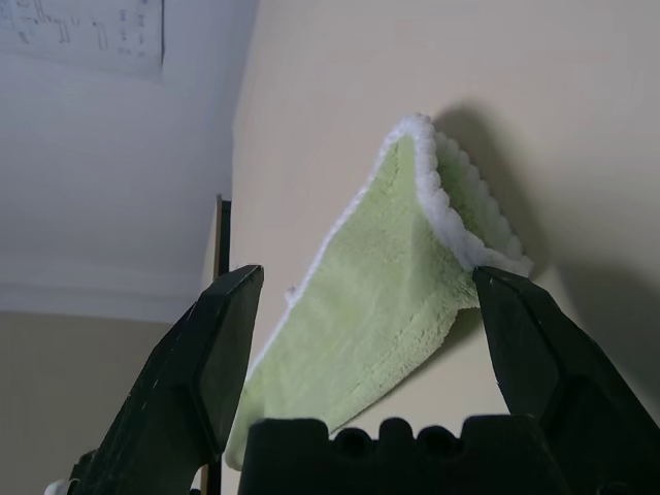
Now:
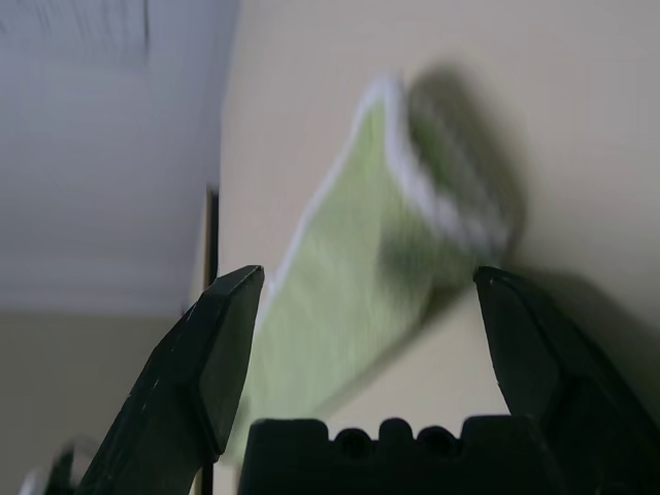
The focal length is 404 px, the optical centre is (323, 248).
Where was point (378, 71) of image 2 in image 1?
[403, 103]
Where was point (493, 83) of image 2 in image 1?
[516, 127]
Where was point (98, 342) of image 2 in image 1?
[105, 348]
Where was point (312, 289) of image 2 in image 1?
[334, 305]
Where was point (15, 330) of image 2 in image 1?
[25, 333]
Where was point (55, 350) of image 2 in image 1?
[62, 354]
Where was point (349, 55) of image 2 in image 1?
[372, 84]
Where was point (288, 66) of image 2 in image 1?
[308, 87]
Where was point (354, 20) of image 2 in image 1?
[378, 51]
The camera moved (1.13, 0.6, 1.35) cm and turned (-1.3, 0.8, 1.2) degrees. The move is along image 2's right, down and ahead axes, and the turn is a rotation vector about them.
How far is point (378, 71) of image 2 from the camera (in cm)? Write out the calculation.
In image 1: (403, 103)
Lens distortion: small
With the camera's turn undone = (403, 103) rotated by (1.3, -0.8, -1.2) degrees = (395, 91)
Disparity in y = 91 - 71 = 20 px
Pixels from centre = 91 - 248 = -157 px
Depth = (focal length * move down - pixels from centre * move ahead) / disparity = (404 * 0.6 - (-157) * 1.35) / 20 = (242.4 - (-211.95)) / 20 = 454.35 / 20 = 22.7 cm
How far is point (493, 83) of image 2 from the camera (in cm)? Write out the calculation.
In image 1: (516, 127)
Lens distortion: small
With the camera's turn undone = (516, 127) rotated by (1.3, -0.8, -1.2) degrees = (508, 114)
Disparity in y = 114 - 83 = 31 px
Pixels from centre = 114 - 248 = -134 px
Depth = (focal length * move down - pixels from centre * move ahead) / disparity = (404 * 0.6 - (-134) * 1.35) / 31 = (242.4 - (-180.9)) / 31 = 423.3 / 31 = 13.7 cm
